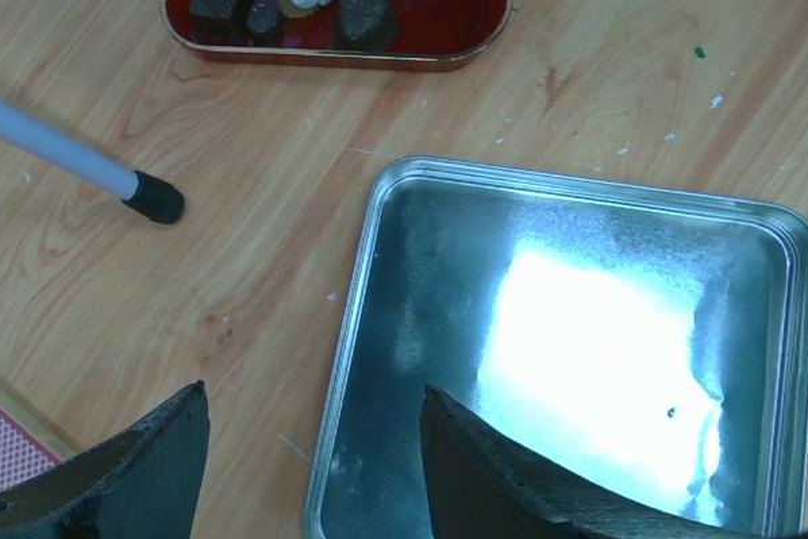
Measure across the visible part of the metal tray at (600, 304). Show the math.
Physical span ≈ 19.0 cm
Edges: (334, 366), (807, 429)
Span in the image = sqrt((807 - 334)^2 + (429 - 366)^2) = 477 px
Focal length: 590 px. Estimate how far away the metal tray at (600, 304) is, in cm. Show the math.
Distance = focal length * physical span / span in the image = 590 * 19.0 / 477 = 23.5 cm
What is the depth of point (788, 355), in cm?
23.6
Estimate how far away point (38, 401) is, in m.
0.281
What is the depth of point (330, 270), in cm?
27.2
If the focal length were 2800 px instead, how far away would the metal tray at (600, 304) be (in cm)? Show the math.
Distance = focal length * physical span / span in the image = 2800 * 19.0 / 477 = 111.5 cm
